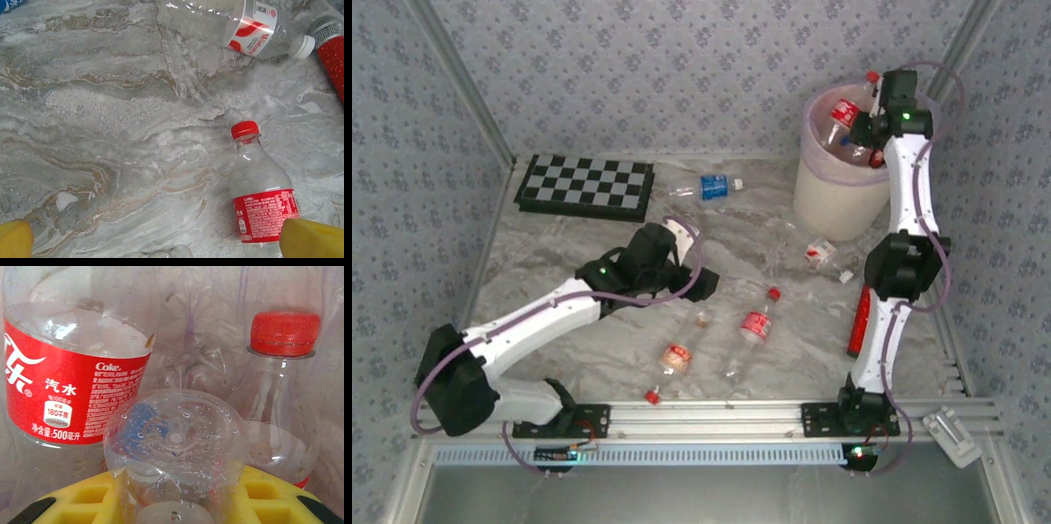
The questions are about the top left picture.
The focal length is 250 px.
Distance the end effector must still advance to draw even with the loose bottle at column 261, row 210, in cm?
12.0 centimeters

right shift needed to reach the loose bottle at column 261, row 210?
yes

